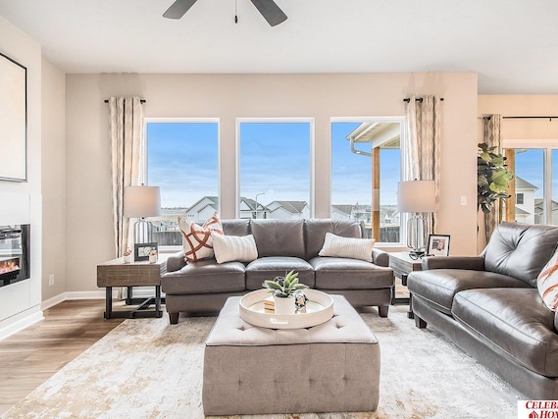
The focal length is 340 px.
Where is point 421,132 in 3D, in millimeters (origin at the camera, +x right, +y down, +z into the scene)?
(1818, -979, 4341)

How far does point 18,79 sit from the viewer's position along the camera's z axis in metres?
3.08

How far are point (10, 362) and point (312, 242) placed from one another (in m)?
2.85

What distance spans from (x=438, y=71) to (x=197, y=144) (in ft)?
10.6

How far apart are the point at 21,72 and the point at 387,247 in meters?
4.45

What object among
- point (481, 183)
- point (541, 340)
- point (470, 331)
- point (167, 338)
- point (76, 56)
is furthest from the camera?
point (481, 183)

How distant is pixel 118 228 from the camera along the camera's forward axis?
4130mm

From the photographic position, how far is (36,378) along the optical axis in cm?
217

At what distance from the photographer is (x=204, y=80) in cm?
430

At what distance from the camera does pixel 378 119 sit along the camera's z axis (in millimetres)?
4424

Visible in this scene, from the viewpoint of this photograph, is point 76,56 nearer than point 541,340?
No

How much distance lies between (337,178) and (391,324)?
2.05 metres

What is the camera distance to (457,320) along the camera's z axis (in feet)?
7.68

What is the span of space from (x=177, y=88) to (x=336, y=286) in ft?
10.2

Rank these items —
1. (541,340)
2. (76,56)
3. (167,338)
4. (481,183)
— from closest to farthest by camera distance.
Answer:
1. (541,340)
2. (167,338)
3. (76,56)
4. (481,183)

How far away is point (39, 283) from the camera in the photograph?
3365mm

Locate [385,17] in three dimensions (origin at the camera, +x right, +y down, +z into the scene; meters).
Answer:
(0.96, -1.74, 3.06)

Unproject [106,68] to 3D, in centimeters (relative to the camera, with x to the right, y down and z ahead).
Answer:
(-210, -172, 408)

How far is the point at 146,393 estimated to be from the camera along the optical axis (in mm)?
1960

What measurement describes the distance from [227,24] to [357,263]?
261cm

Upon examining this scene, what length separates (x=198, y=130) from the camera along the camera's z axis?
446 cm

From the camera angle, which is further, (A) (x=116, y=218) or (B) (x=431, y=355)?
(A) (x=116, y=218)

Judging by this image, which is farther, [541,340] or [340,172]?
[340,172]
